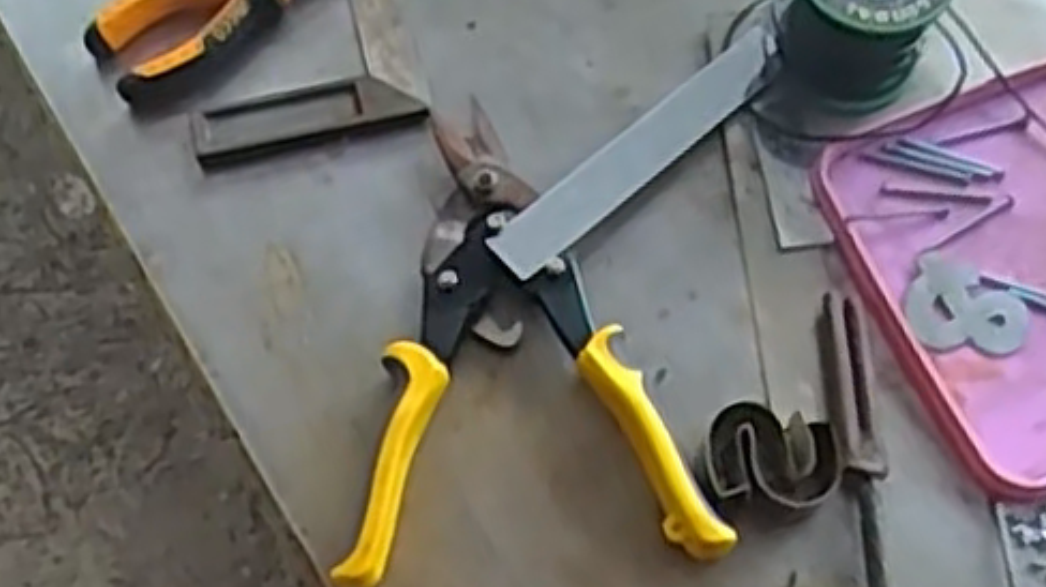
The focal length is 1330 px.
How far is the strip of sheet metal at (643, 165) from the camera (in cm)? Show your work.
Endpoints: (502, 265), (775, 43)
Physical size ≈ 16.4 cm
Size in the image = √((775 - 502)² + (265 - 43)²) = 352 px
Distance = focal length · physical size / size in the image = 1330 · 16.4 / 352 = 62.0 cm
